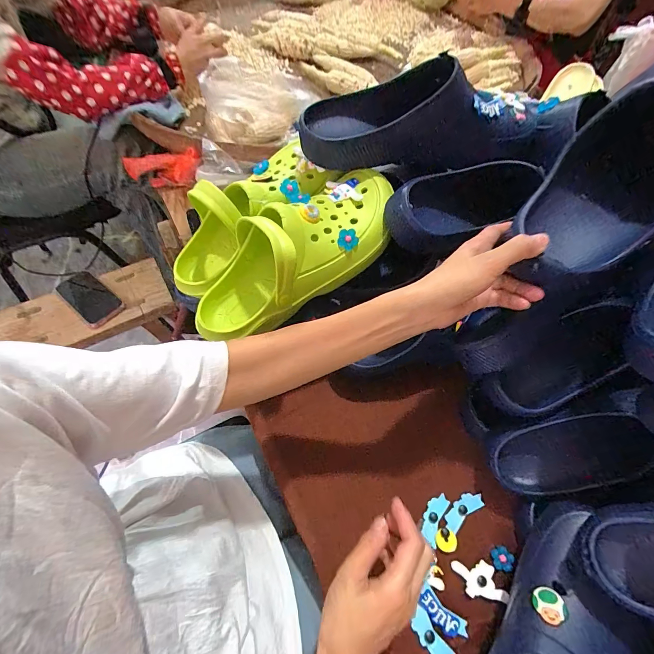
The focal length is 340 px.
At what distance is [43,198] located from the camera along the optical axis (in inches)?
39.06

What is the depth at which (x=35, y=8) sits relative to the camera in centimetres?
95.4

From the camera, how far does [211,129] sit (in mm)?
791

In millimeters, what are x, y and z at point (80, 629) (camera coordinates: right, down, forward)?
(-181, 222, 250)

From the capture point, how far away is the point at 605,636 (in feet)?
0.95

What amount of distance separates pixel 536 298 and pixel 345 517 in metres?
0.35

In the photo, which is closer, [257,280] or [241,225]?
[241,225]

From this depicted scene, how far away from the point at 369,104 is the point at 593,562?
0.54 metres

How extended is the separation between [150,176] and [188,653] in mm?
916

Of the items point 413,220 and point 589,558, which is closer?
point 589,558

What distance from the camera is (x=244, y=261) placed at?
0.44 metres

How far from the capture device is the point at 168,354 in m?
0.31

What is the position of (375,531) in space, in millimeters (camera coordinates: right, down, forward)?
(46, 195, 325)

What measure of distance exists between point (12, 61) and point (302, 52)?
0.76 m

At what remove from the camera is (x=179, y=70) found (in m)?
0.87

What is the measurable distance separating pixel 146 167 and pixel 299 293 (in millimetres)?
625

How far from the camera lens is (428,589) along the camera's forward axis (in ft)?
1.26

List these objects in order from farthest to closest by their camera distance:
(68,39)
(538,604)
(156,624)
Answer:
(68,39) → (156,624) → (538,604)

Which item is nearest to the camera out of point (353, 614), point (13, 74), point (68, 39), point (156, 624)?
point (353, 614)

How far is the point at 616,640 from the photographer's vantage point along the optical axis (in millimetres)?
290

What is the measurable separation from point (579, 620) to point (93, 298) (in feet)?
5.34

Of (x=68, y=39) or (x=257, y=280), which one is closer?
(x=257, y=280)

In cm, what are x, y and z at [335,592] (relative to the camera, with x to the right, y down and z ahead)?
(0.8, 22.9, 29.4)
